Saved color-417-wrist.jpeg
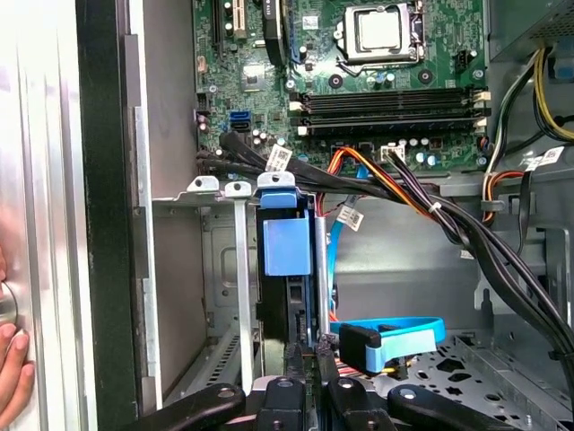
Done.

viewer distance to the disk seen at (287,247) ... 6.5 in
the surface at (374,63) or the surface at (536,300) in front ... The surface at (536,300)
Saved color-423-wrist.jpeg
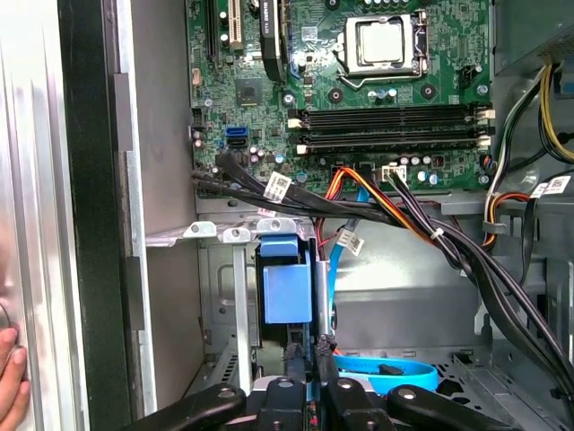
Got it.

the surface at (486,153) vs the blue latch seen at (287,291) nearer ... The blue latch seen at (287,291)
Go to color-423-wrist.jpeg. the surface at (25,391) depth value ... 13.0 in
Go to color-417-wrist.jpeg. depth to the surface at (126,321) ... 5.9 in
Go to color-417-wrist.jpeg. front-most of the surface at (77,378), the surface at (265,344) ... The surface at (265,344)
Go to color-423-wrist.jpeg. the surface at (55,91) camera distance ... 12.5 in
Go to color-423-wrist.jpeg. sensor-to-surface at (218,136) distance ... 11.5 in
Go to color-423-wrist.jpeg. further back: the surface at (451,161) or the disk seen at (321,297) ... The surface at (451,161)
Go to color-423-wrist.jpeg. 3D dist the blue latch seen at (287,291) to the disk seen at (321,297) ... 0.8 in
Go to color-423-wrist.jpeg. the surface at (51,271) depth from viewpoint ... 12.9 in
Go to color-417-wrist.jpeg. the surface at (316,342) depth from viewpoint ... 6.7 in
